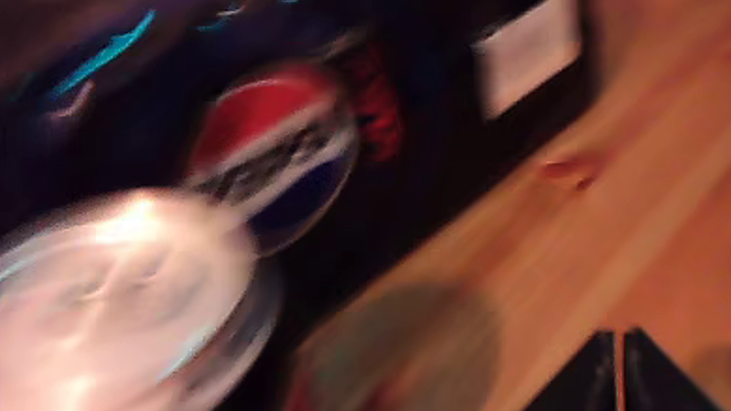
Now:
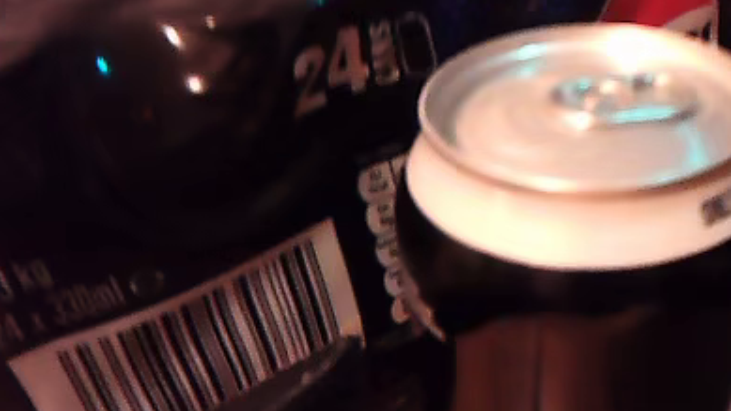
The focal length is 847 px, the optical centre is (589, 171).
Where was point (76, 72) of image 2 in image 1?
out of view
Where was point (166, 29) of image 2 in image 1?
out of view
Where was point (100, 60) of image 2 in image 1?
out of view
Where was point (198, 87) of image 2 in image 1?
out of view
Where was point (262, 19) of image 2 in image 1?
out of view
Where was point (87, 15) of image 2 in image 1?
out of view
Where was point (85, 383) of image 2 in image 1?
out of view
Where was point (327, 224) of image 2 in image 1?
out of view
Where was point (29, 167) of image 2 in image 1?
out of view
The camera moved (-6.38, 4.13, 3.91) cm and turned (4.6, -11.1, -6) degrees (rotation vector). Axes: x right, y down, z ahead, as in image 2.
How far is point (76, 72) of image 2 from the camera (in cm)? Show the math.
In image 1: out of view, so can't triangulate
Depth ≈ 14.0 cm
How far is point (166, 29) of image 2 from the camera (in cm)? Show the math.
In image 1: out of view, so can't triangulate
Depth ≈ 15.0 cm
